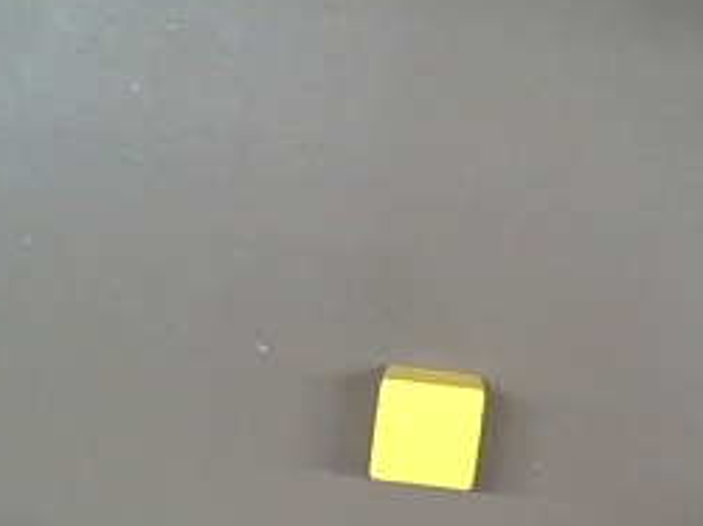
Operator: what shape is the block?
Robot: It looks like a cube with slightly rounded corners.
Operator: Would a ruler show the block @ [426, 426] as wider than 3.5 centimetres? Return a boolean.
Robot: true
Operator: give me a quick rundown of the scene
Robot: A single yellow block sits on a plain grey surface, in the lower part of the view and a bit right of center. There are a few tiny light specks scattered on the surface, and the rest is empty.
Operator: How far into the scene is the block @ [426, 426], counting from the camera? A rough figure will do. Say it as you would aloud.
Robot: fifty-two centimetres
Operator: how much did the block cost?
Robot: I can't tell its price from a photo.
